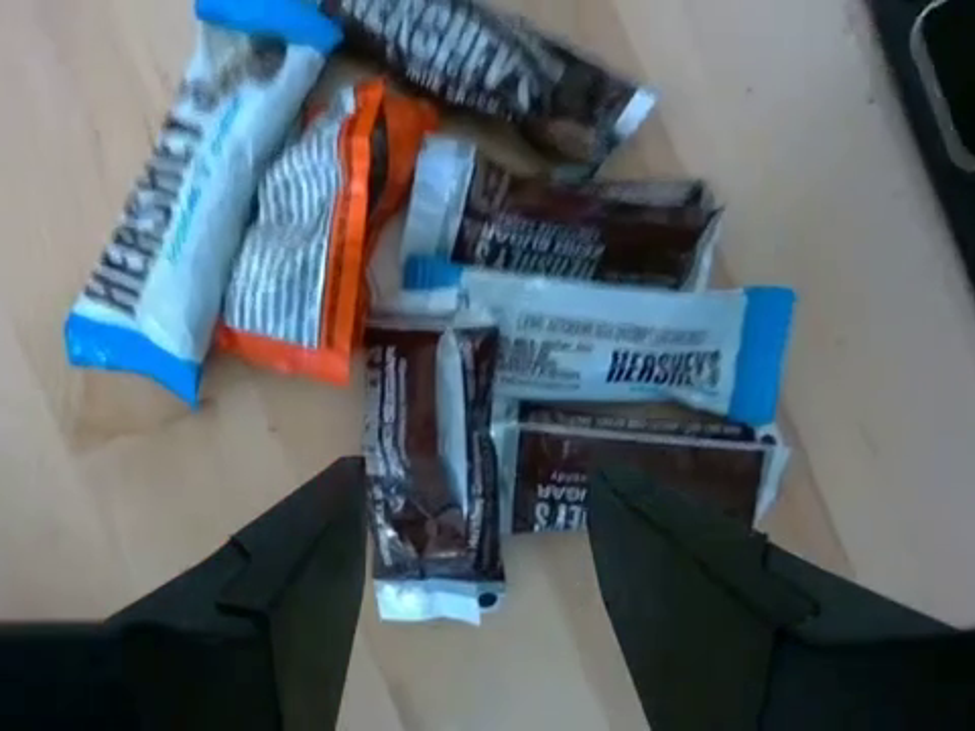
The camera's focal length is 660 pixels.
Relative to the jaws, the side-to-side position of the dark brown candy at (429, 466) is 0.008 meters to the left.
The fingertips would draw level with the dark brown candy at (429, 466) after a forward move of 0.030 meters.
